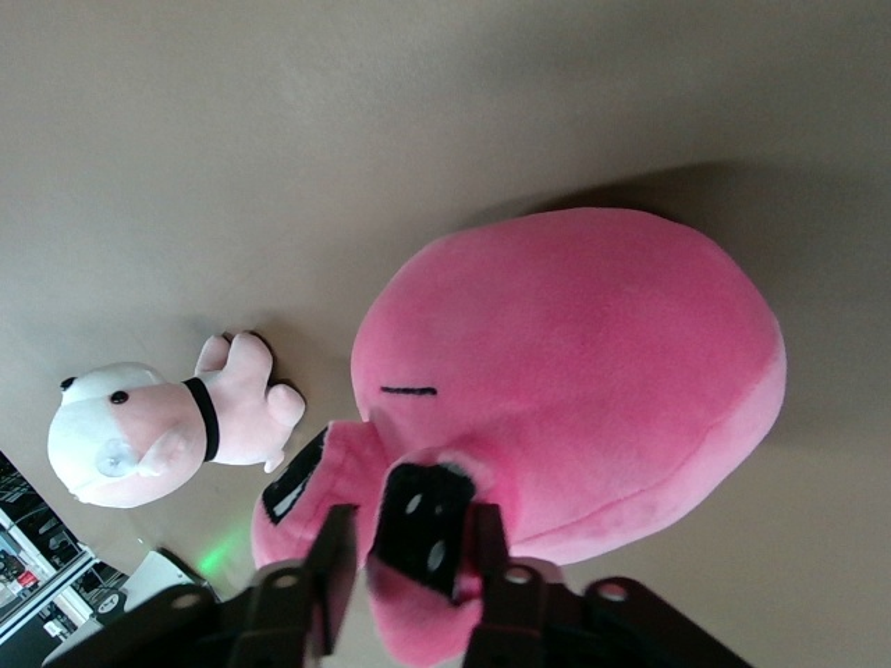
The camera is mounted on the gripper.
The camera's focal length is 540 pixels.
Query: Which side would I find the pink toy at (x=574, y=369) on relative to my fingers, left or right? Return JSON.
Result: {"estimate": "right"}
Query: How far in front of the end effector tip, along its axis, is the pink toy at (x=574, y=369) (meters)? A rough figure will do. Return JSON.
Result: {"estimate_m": 0.02}
